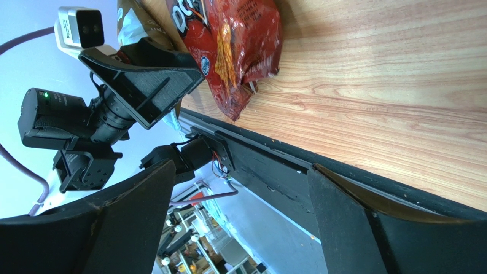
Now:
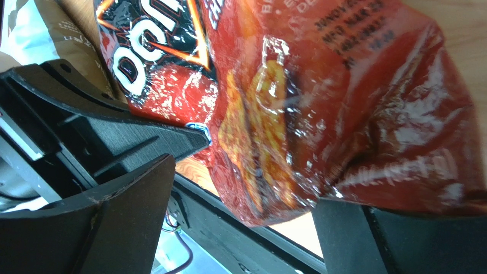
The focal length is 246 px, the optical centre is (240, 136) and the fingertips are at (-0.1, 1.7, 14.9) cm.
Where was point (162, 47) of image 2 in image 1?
[191, 9]
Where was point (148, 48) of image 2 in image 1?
[186, 8]
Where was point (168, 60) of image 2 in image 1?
[194, 17]
